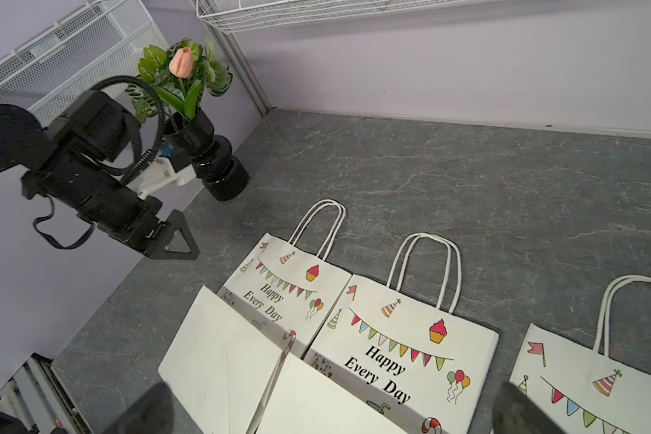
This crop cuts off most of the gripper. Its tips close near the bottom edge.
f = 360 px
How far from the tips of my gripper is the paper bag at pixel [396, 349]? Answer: 0.383 m
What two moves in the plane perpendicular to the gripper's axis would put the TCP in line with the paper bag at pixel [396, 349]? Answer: right 0.081 m; down 0.267 m
